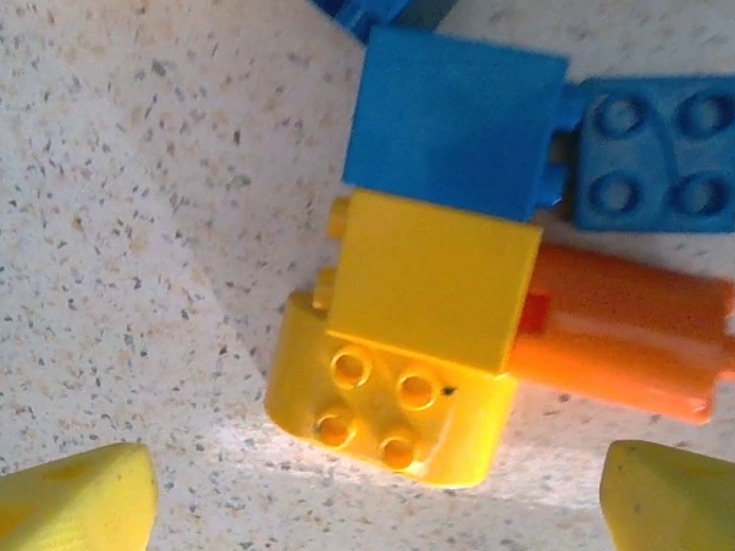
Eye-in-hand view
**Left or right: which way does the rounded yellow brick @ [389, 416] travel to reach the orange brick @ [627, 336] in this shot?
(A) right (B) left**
A

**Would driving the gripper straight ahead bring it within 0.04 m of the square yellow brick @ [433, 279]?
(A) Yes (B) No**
A

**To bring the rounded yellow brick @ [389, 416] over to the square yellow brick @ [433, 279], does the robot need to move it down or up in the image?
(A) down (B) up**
B

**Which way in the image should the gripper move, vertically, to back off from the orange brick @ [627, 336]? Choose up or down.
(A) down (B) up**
A

